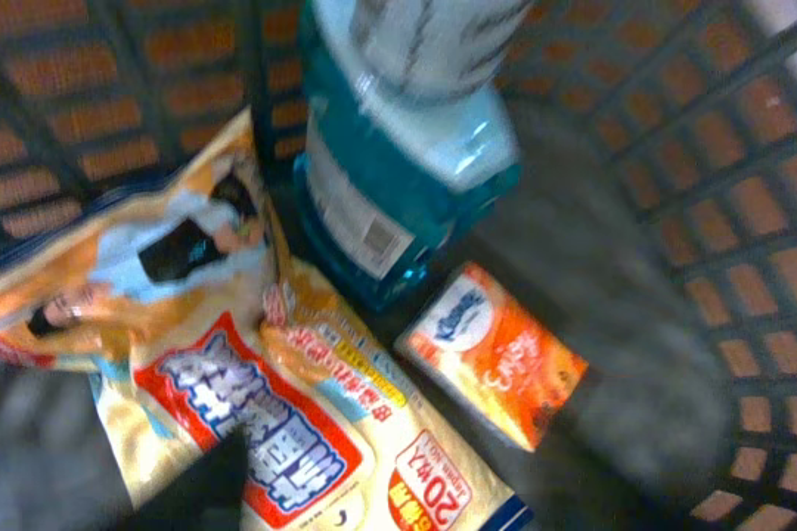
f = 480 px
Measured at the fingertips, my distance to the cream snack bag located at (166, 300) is 10.3 centimetres.
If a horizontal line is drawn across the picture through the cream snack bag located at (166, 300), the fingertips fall below it.
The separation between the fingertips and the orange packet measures 11.9 centimetres.
